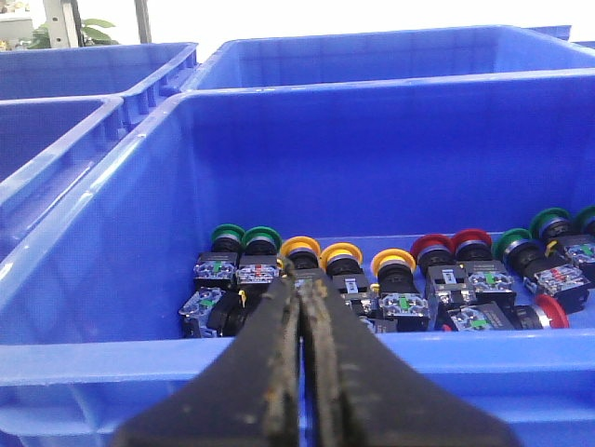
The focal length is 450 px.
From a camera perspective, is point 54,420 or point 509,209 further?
point 509,209

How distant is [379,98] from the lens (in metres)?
0.404

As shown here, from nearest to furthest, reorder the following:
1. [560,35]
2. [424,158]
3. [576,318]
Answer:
[576,318]
[424,158]
[560,35]

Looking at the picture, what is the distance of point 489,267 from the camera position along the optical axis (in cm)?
38.0

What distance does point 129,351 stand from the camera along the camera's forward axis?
0.143 m

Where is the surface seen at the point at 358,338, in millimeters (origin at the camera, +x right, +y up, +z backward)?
(11, -25, -84)

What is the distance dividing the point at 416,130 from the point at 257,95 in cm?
14.7

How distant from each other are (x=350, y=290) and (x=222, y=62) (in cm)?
38.4

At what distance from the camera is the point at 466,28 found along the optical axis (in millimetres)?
684

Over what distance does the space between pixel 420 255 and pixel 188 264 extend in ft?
0.658

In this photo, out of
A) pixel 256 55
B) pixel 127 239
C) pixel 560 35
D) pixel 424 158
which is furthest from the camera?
pixel 560 35

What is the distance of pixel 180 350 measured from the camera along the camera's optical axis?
0.143 m

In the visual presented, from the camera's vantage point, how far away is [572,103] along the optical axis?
0.405m

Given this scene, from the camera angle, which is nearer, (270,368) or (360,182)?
(270,368)

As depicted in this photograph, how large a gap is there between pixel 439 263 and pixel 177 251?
0.217 meters

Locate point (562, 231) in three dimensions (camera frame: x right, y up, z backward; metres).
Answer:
(0.240, -0.026, -0.417)

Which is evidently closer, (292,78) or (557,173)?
(557,173)

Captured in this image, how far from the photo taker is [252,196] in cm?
45.2

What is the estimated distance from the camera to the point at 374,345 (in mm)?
81

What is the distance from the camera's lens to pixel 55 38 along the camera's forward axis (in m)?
1.208

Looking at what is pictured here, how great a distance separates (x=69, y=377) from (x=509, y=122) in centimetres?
39.8

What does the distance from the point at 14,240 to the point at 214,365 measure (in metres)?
0.221

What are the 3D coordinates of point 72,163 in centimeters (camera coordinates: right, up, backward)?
(-15.5, 2.7, -31.6)
